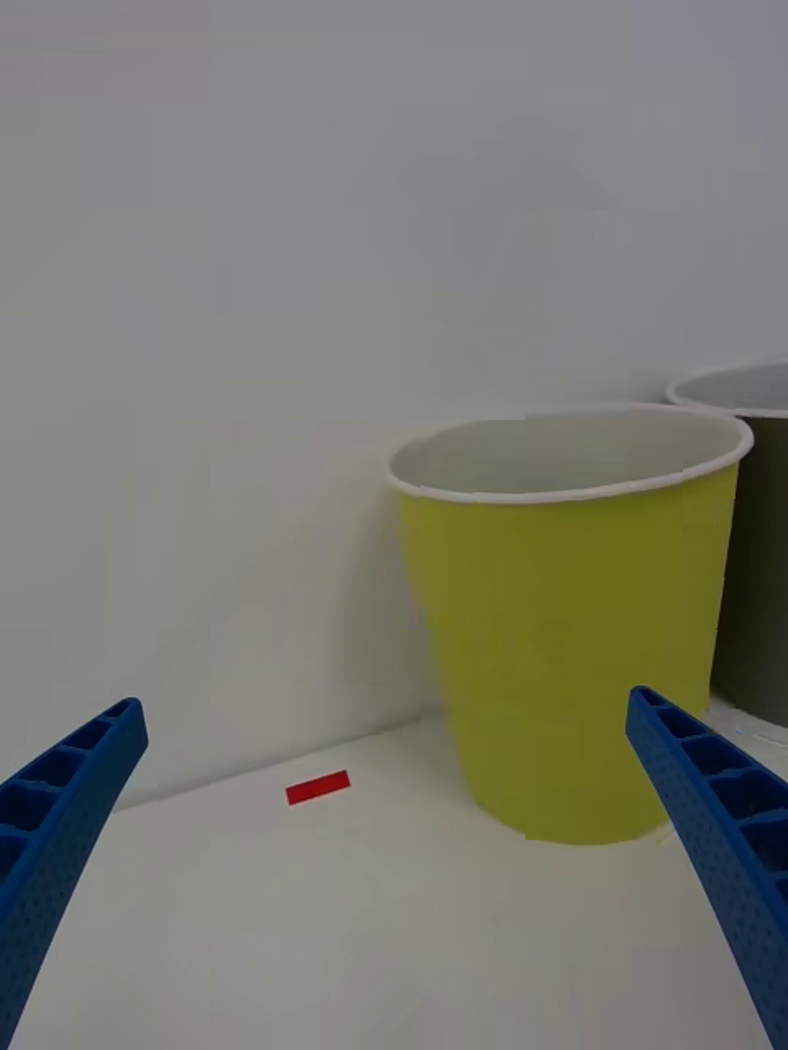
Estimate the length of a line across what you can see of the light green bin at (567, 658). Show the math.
Physical size ~ 28.5 cm
Edge pixels: (566, 413), (606, 843)
Apparent size = sqrt((606 - 566)**2 + (843 - 413)**2) = 432 px
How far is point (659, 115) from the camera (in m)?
0.45
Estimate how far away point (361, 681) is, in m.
0.50
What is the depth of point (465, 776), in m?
0.44
